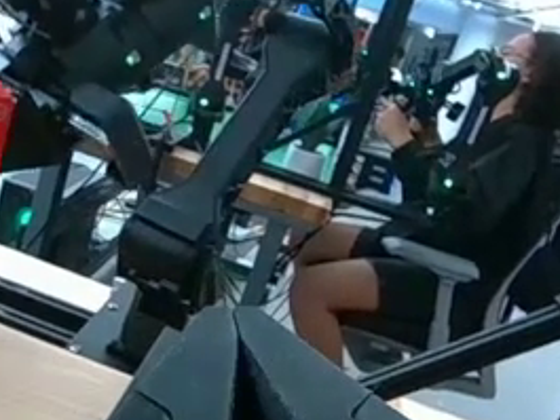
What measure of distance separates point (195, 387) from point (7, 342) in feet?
0.982

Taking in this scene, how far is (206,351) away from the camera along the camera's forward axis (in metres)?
0.085

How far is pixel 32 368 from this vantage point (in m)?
0.326

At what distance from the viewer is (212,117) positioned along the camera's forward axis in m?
1.731

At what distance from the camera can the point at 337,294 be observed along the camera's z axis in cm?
157.7

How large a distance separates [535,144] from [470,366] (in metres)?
1.272

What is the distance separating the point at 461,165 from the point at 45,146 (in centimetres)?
148.9

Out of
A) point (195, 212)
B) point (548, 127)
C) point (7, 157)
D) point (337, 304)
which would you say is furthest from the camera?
point (548, 127)

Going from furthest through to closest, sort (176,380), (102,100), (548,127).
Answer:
(548,127)
(102,100)
(176,380)

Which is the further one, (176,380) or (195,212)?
(195,212)

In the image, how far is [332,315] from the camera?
1581mm

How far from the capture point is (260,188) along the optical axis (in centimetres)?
158.3

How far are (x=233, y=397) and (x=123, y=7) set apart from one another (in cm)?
36.3

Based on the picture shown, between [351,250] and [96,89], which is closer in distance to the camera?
[96,89]

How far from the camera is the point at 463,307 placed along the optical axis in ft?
5.565

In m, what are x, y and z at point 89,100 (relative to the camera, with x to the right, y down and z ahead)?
(-0.100, -0.058, 0.350)

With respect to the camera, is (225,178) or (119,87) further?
(225,178)

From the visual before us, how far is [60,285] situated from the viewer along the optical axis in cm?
71.7

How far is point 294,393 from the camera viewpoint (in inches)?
2.97

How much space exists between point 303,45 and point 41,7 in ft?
1.098

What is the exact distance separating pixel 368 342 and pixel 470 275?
271 mm

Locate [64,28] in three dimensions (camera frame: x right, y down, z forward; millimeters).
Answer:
(-121, -102, 371)

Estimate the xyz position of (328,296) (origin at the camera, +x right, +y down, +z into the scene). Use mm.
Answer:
(104, 197, 1585)
